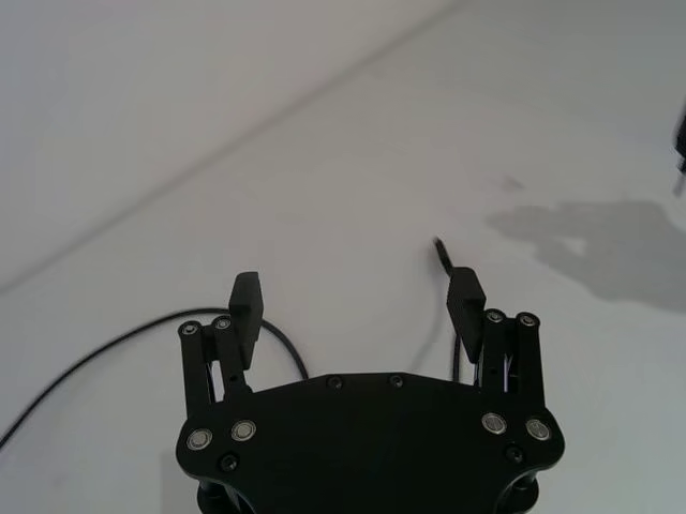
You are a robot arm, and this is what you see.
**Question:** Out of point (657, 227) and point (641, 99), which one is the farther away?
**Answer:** point (641, 99)

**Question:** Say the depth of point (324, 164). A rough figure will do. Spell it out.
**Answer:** fifty-one centimetres

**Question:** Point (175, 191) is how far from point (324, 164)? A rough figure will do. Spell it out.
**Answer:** seventeen centimetres

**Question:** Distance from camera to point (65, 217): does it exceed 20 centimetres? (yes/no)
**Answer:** yes

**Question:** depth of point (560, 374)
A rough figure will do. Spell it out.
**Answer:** twenty-seven centimetres

